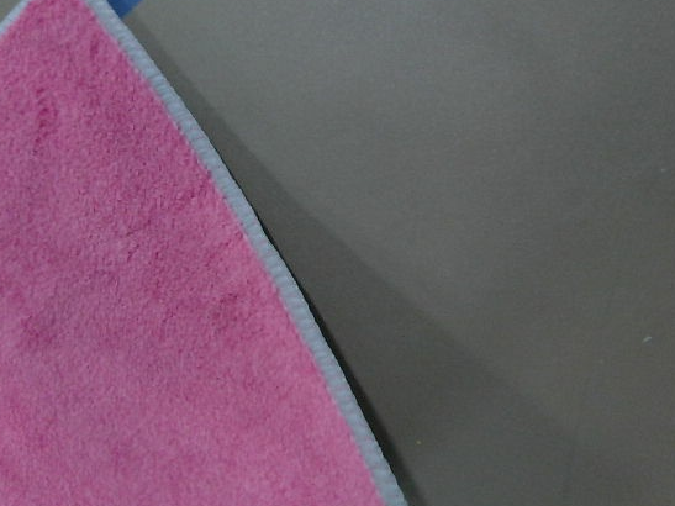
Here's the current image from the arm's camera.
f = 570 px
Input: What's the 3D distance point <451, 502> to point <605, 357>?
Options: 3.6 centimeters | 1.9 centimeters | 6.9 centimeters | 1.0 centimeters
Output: 6.9 centimeters
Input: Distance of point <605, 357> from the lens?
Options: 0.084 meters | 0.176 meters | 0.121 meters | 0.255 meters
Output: 0.176 meters
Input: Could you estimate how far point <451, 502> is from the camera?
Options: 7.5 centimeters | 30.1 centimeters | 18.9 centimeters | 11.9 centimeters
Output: 18.9 centimeters
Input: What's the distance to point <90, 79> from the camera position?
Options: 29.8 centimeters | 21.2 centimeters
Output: 21.2 centimeters
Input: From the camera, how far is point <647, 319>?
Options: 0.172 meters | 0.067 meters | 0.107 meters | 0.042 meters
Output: 0.172 meters
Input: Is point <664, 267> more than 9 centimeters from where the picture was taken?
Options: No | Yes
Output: Yes
